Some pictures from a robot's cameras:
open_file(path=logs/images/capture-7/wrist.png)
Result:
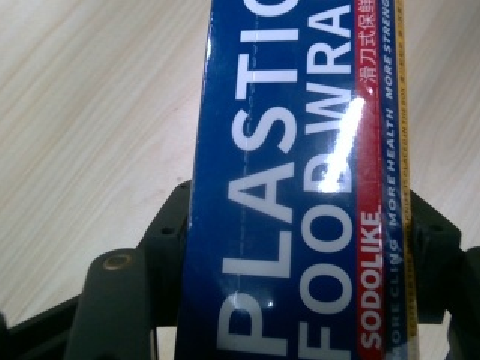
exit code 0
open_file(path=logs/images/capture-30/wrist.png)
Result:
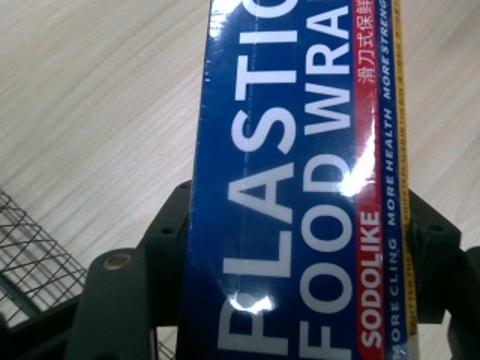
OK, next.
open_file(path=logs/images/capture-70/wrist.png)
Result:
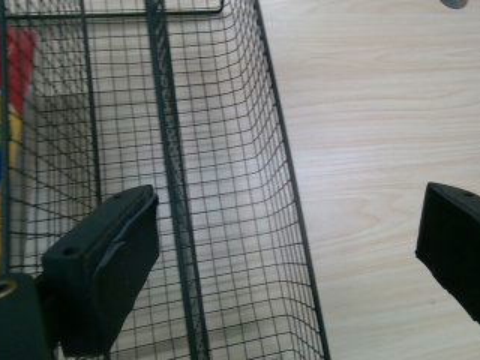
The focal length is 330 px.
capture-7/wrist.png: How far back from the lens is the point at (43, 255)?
225 millimeters
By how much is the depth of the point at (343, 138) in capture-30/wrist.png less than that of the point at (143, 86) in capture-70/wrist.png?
249 millimeters
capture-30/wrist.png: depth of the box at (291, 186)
73 millimeters
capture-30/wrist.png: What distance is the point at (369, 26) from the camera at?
78 millimeters
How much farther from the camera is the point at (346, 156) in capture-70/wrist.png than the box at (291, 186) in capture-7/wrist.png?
259 millimeters
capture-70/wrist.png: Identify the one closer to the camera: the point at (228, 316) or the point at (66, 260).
the point at (66, 260)
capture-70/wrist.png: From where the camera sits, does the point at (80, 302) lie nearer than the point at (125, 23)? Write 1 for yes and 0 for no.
1
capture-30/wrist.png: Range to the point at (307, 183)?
72 millimeters
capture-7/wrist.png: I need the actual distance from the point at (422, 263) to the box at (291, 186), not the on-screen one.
34 millimeters
